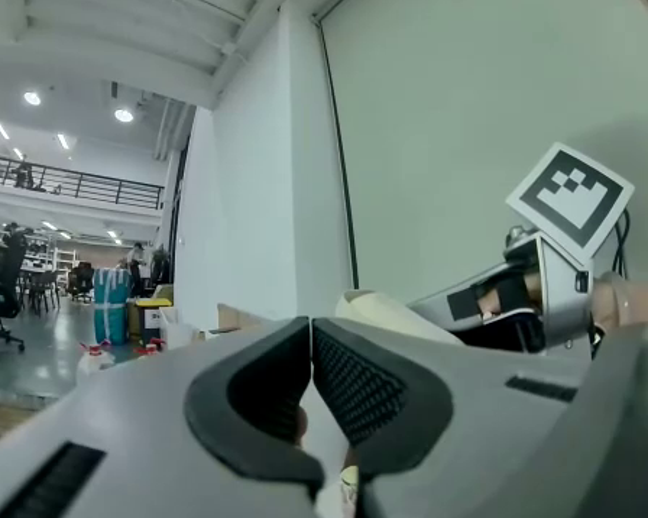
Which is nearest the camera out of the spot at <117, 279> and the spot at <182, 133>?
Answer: spot at <117, 279>
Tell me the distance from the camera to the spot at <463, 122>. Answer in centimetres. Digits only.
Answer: 47.7
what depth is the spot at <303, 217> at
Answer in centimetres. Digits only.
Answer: 64.2
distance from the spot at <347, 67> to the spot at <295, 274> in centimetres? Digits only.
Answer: 93.0
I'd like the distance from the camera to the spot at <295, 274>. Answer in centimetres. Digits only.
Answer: 60.6
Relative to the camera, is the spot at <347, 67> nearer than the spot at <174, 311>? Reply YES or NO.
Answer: YES
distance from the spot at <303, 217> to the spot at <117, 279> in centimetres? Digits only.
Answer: 272.8
